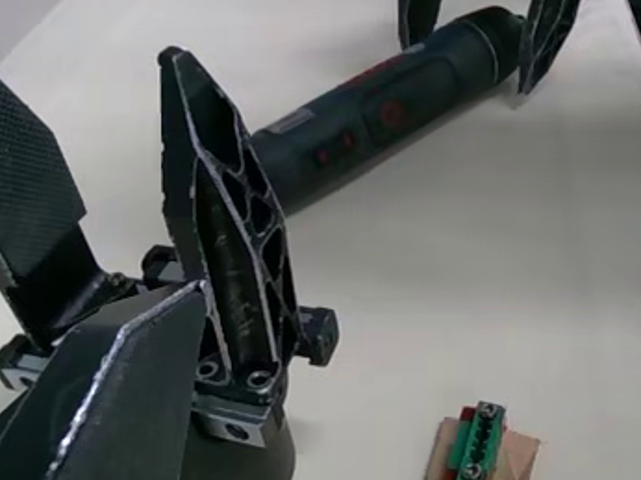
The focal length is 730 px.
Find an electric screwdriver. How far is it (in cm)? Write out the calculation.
Position in the image: (343, 130)
Edge pixels: (375, 66), (414, 134)
Apparent size = √((414 - 375)² + (134 - 66)²) = 78 px
Real size ≈ 3.6 cm
Distance from the camera = focal length · real size / apparent size = 730 · 3.6 / 78 = 33.7 cm
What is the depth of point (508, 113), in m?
0.373
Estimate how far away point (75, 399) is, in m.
0.067
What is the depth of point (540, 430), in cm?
23.3
